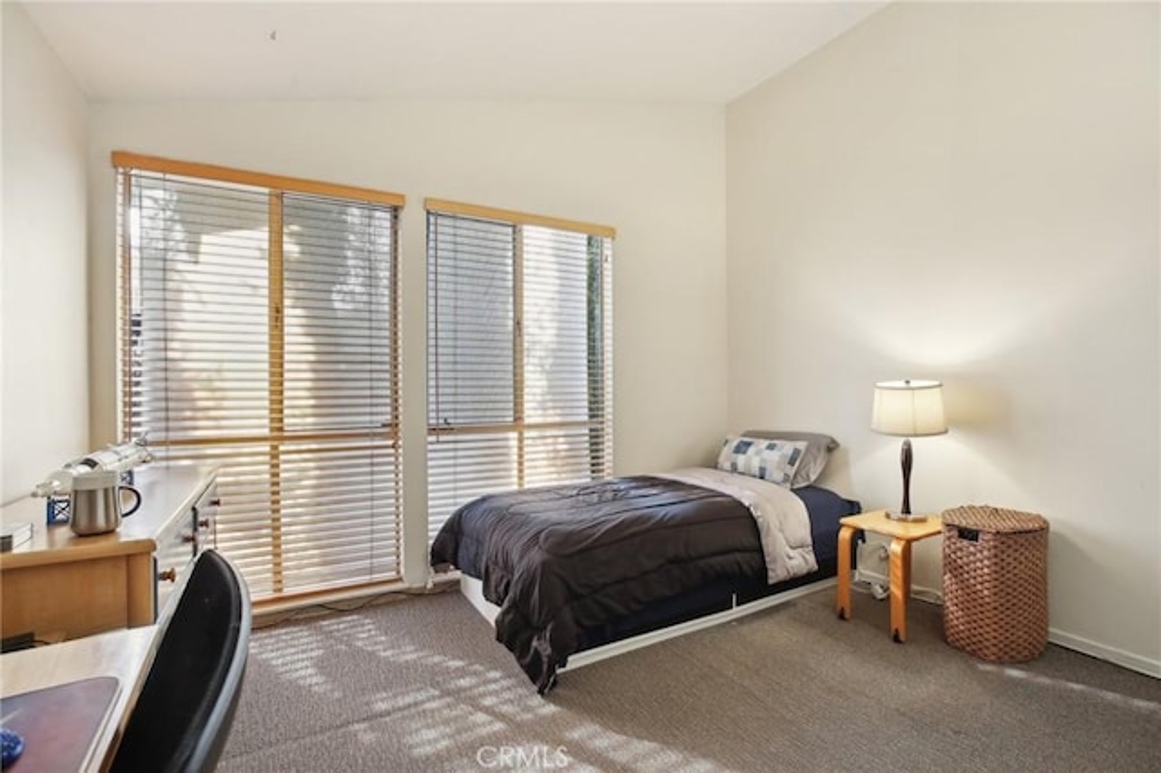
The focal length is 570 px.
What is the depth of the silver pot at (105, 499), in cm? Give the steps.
Edge pixels: (69, 502), (142, 502)
Actual size ≈ 19.4 cm
Size in the image = 142 - 69 = 73 px
Depth = focal length × actual size / size in the image = 570 × 19.4 / 73 = 151.5 cm
